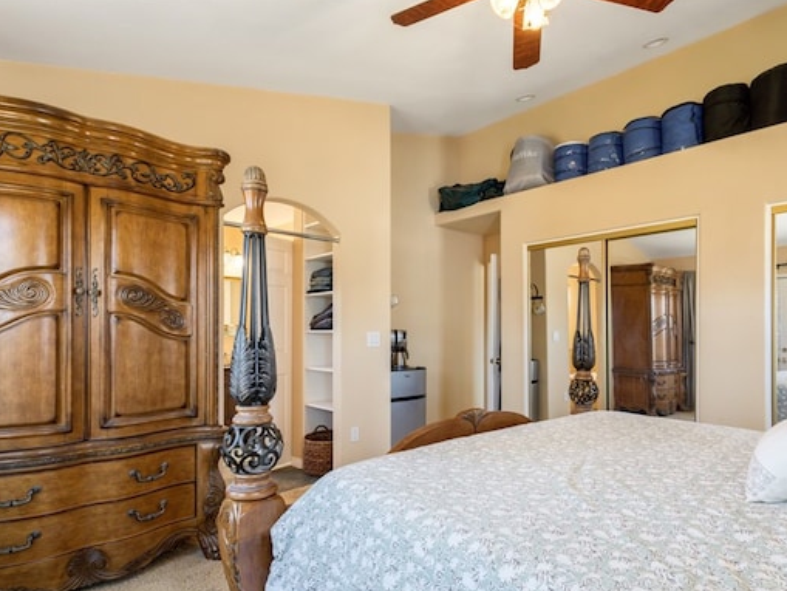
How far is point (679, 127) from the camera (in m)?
3.162
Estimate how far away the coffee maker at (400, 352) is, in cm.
453.5
